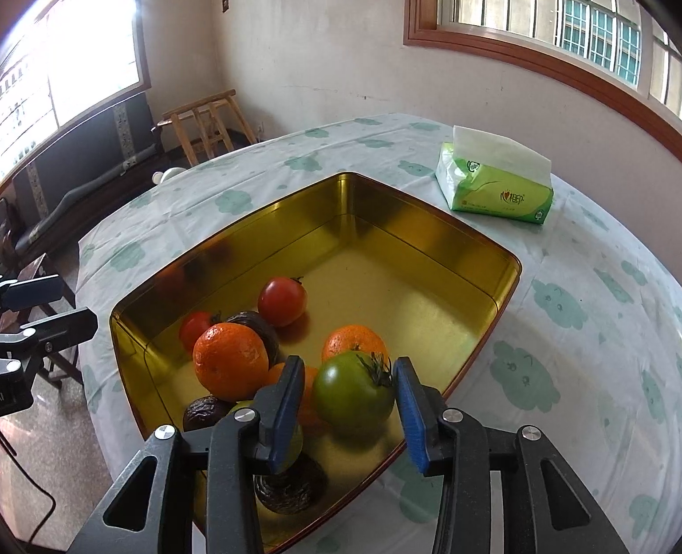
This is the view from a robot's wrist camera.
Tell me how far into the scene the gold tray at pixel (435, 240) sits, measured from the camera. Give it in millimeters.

Around 213 millimeters.

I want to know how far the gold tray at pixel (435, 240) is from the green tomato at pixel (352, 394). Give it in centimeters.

Just about 15.8 centimeters.

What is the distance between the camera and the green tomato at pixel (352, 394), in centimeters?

The depth is 9.3 centimeters.

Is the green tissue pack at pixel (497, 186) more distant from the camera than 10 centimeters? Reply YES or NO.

YES

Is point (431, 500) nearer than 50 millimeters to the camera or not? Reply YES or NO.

NO

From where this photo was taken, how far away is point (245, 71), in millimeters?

Maybe 1586 millimeters.

